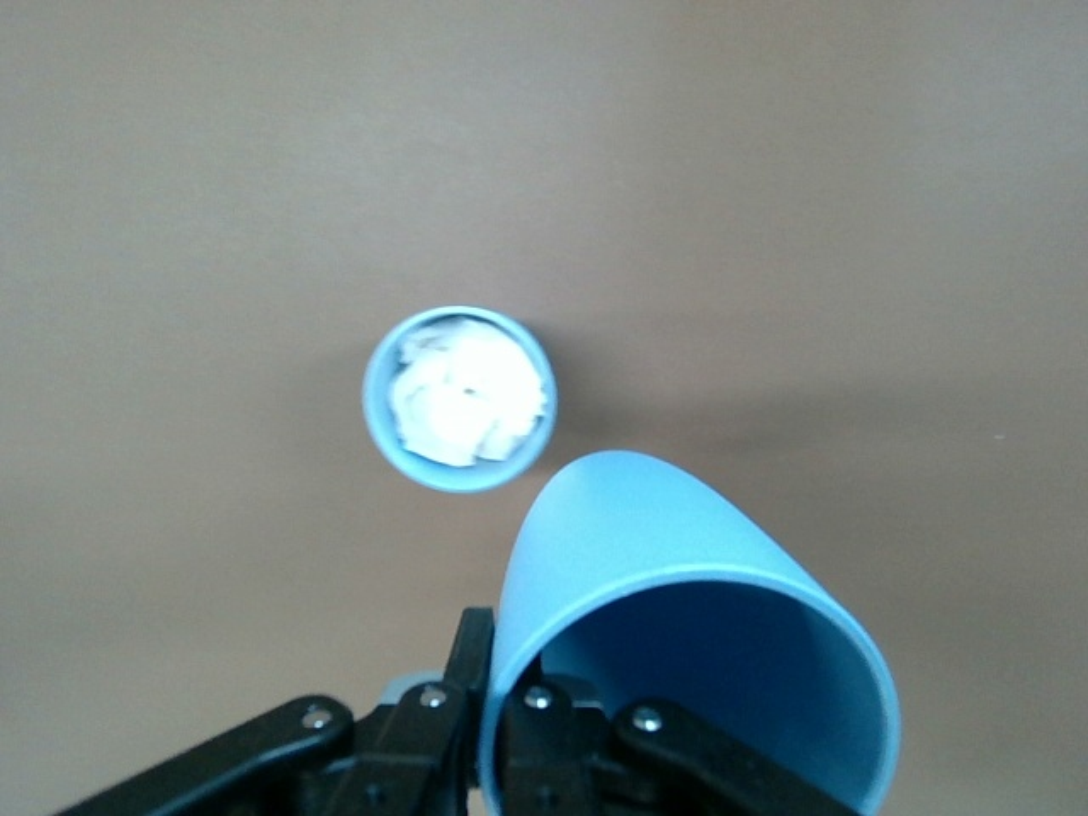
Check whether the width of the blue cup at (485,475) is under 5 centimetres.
no

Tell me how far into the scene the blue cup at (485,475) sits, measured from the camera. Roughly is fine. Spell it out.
thirty-one centimetres

